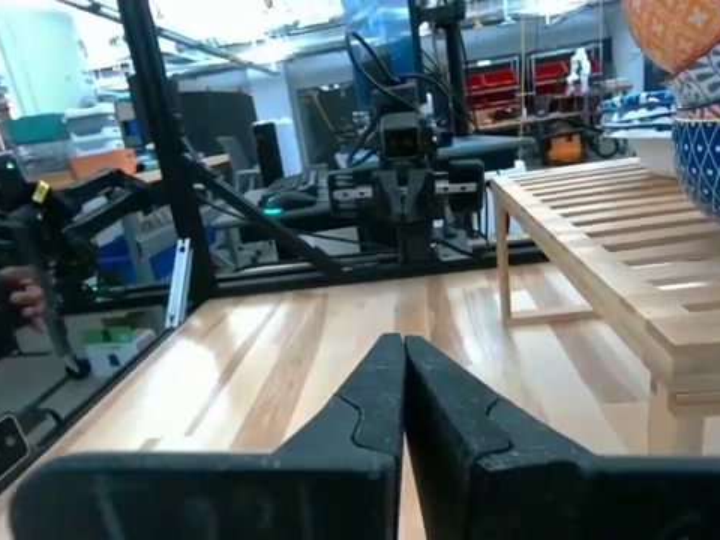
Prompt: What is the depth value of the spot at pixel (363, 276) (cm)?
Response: 80.4 cm.

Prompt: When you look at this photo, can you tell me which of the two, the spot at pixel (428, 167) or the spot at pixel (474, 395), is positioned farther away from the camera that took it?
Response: The spot at pixel (428, 167).

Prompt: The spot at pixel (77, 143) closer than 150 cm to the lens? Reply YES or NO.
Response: NO.

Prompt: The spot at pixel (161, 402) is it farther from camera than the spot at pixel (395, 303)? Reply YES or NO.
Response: NO.

